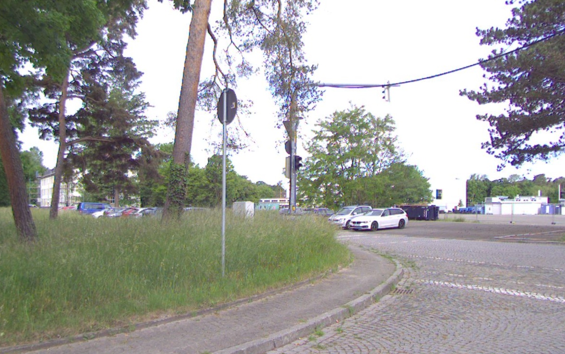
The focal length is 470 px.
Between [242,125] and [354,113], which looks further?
[354,113]

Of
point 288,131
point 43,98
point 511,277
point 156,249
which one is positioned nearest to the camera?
point 156,249

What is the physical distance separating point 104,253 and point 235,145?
32.8 ft

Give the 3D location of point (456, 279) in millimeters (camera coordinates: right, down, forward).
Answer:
(3698, 2120, 10504)

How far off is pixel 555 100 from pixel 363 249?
16.3m

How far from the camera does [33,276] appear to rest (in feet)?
19.0

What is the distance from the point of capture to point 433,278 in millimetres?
10541

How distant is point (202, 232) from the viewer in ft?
28.0

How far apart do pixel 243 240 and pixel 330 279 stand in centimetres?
203

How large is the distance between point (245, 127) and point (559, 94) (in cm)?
1788

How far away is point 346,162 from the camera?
42318 mm

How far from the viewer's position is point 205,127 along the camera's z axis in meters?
16.5

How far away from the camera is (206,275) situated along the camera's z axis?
7537 millimetres

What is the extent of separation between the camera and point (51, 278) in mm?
5702

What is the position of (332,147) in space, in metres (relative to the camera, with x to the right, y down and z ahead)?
(4.45, -2.56, 44.25)

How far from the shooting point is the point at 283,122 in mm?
16322

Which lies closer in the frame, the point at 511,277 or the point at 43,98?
the point at 511,277

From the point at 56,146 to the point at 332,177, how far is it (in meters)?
22.3

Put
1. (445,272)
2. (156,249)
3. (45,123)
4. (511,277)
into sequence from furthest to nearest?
(45,123) > (445,272) > (511,277) > (156,249)

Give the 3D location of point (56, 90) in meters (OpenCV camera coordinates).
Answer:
(-14.10, -5.21, 28.36)

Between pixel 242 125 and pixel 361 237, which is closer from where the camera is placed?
pixel 242 125

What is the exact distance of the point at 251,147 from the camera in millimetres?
16751

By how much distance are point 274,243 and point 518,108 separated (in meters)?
23.6
